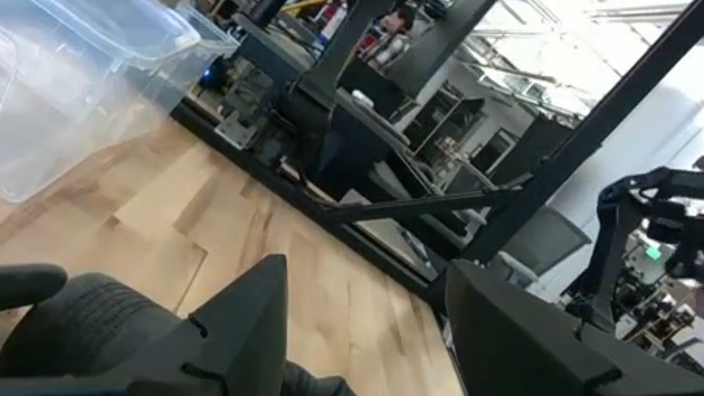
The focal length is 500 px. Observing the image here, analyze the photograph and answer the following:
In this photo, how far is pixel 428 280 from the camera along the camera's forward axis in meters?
0.74

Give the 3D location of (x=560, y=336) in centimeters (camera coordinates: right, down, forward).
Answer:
(3.0, 2.0, 7.3)

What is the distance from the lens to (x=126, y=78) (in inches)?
12.10

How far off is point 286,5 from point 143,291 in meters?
0.83

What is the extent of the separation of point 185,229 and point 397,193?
0.45 metres

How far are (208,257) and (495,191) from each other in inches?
20.32

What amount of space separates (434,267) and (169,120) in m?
0.46

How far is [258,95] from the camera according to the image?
723 millimetres

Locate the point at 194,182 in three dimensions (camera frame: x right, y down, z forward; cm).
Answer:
(-16.2, -1.6, 50.8)

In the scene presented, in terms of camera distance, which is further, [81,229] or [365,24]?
[365,24]

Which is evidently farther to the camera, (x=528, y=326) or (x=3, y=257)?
(x=3, y=257)

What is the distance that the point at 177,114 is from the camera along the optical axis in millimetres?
604

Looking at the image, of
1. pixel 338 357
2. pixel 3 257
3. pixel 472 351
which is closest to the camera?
pixel 472 351

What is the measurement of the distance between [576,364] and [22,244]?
0.32 metres

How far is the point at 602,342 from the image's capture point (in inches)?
2.80

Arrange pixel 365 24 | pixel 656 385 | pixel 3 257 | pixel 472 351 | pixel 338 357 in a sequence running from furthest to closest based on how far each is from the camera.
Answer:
1. pixel 365 24
2. pixel 338 357
3. pixel 3 257
4. pixel 472 351
5. pixel 656 385

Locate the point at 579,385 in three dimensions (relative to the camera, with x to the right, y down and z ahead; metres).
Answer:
(0.028, 0.023, 0.063)

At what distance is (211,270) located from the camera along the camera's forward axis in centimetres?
41.2

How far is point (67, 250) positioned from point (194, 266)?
0.337 feet

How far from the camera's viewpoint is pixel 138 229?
38.6cm

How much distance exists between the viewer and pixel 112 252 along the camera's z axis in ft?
1.13

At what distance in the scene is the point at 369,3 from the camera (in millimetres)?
736
